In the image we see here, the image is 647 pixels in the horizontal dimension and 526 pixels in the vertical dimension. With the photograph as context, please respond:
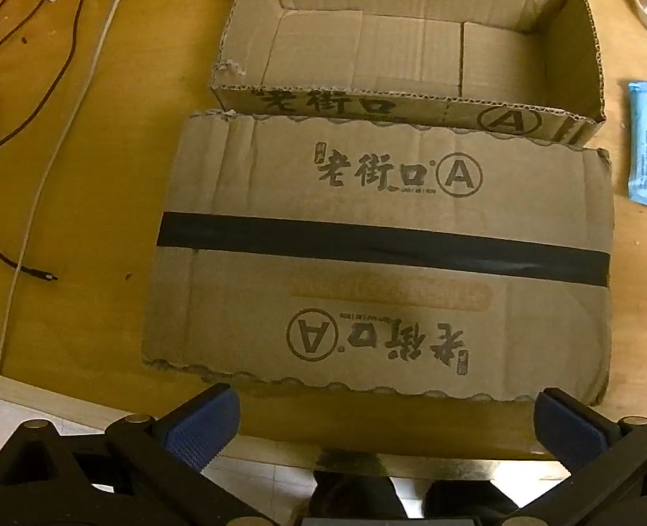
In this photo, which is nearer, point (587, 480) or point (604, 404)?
point (587, 480)

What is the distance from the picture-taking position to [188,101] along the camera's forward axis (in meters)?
0.342

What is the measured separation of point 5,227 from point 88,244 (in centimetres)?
10.2

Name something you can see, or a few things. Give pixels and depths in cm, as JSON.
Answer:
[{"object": "open cardboard tray", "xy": [407, 42], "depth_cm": 32.9}, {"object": "upturned box", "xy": [389, 261], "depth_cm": 21.1}, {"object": "counter", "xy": [95, 210], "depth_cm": 33.0}]

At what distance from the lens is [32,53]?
38.3 cm

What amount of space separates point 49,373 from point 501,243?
324 mm

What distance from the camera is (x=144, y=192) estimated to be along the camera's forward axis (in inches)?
12.92

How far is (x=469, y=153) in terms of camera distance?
217 millimetres

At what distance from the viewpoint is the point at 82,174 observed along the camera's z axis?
0.339 m

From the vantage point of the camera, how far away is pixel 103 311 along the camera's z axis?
12.29 inches

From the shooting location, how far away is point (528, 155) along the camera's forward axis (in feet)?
0.702

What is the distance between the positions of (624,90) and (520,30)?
0.331 feet

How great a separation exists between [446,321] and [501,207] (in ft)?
0.201

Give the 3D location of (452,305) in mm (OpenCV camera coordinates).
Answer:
(58, 19, 204)

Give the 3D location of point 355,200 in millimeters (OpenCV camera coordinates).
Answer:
(15, -29, 218)

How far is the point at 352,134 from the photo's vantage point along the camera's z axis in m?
0.225

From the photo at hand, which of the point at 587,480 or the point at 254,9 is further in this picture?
the point at 254,9

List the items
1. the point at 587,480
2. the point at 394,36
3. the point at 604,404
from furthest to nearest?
the point at 394,36 → the point at 604,404 → the point at 587,480
